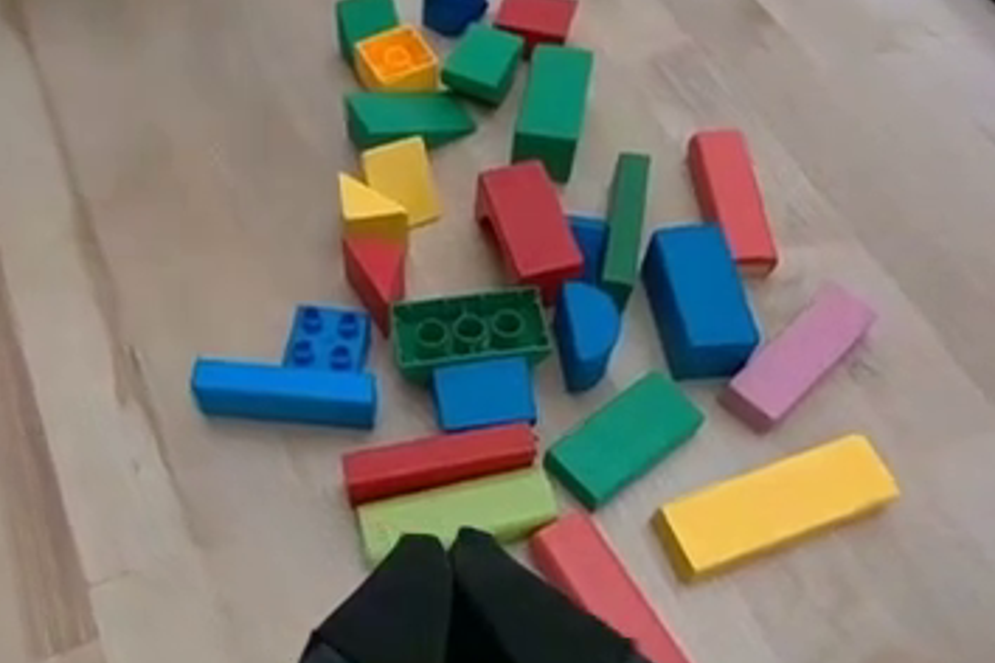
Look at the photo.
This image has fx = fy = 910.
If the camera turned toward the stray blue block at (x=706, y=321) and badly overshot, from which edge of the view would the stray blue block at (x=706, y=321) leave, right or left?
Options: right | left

left

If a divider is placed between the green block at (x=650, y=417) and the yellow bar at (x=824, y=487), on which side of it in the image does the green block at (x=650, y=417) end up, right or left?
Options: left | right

left

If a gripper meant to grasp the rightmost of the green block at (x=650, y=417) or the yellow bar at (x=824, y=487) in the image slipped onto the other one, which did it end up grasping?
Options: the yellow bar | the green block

the green block

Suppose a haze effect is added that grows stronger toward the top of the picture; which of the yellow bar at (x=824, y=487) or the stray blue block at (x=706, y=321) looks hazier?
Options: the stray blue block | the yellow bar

the stray blue block

